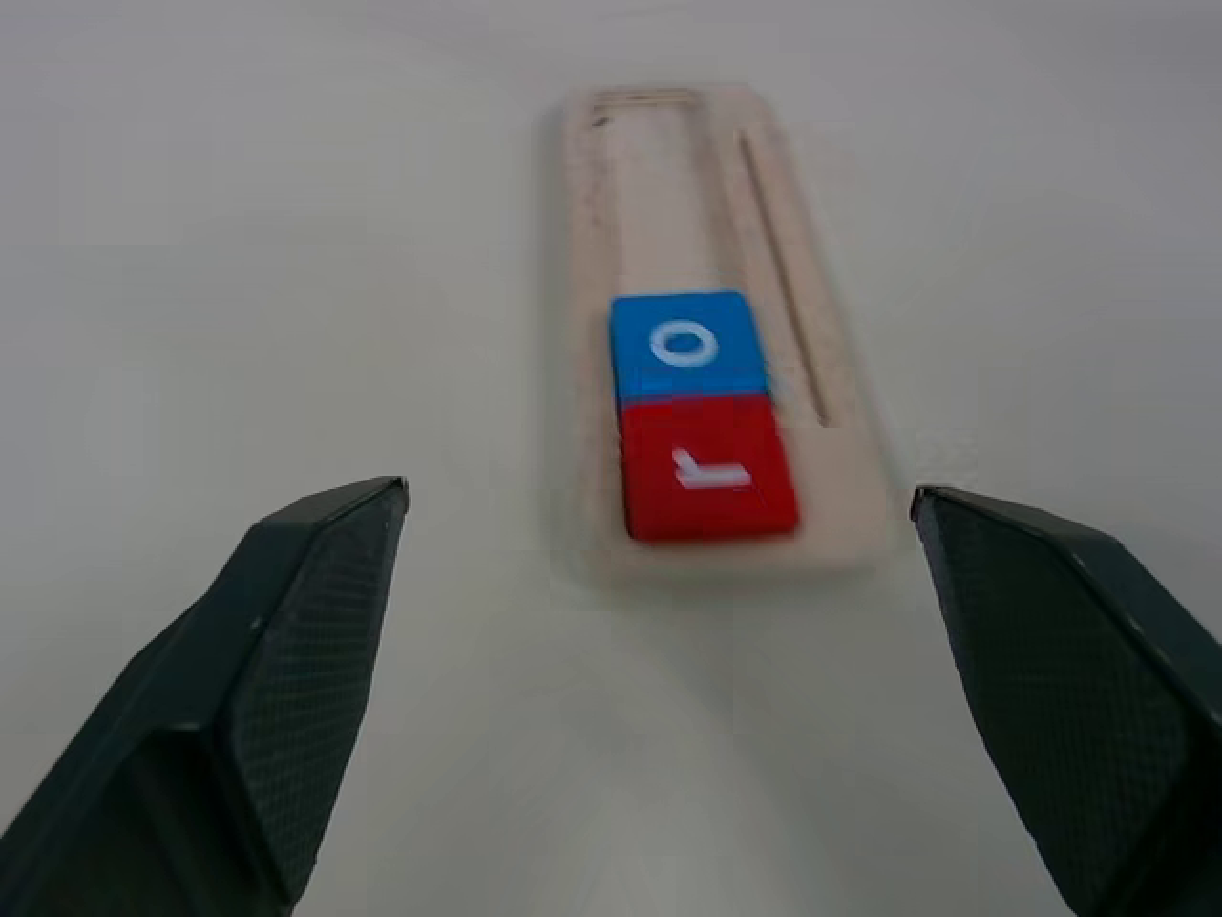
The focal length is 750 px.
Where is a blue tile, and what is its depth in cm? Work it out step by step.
Location: (680, 344)
Edges: (614, 352), (756, 338)
Size in pixels = √((756 − 614)² + (352 − 338)²) = 143 px
Real size ≈ 3.0 cm
Depth = focal length × real size ÷ size in pixels = 750 × 3.0 ÷ 143 = 15.7 cm
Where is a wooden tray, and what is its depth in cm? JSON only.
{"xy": [684, 199], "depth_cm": 20.1}
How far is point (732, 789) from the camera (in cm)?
12.7
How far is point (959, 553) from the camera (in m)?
0.091
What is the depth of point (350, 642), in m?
0.079
